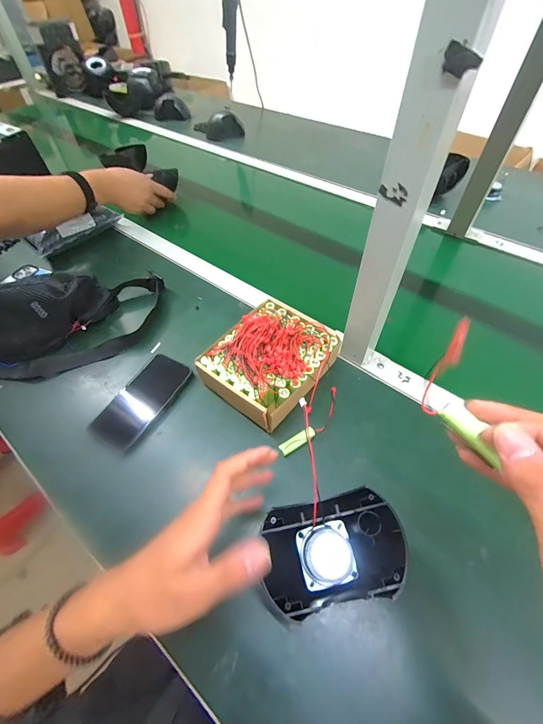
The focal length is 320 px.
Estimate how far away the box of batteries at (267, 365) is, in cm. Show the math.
Endpoints: (310, 318), (229, 405)
Real span ≈ 16.8 cm
Span in pixels = √((310 − 229)² + (405 − 318)²) = 119 px
Distance from the camera = focal length × real span / span in pixels = 320 × 16.8 / 119 = 45.2 cm
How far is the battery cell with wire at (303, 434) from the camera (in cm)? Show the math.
Endpoints: (336, 394), (282, 454)
Real span ≈ 10.7 cm
Span in pixels = √((336 − 282)² + (454 − 394)²) = 81 px
Distance from the camera = focal length × real span / span in pixels = 320 × 10.7 / 81 = 42.3 cm
